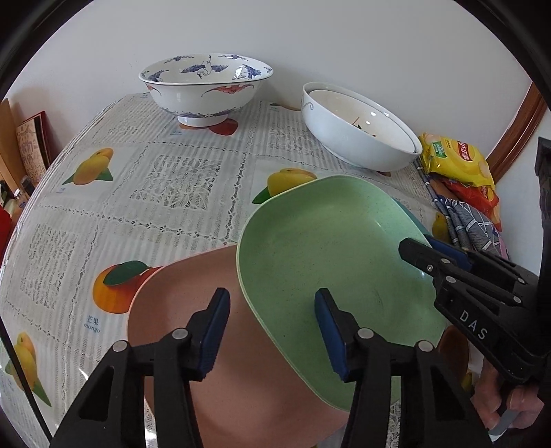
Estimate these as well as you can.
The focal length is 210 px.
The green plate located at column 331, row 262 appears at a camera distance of 13.5 centimetres.
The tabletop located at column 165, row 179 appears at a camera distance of 18.9 centimetres.
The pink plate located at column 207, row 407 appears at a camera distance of 10.2 centimetres.
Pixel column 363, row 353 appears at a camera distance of 6.6 centimetres.
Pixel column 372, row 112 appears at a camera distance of 30.0 centimetres.
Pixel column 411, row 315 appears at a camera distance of 12.2 centimetres.
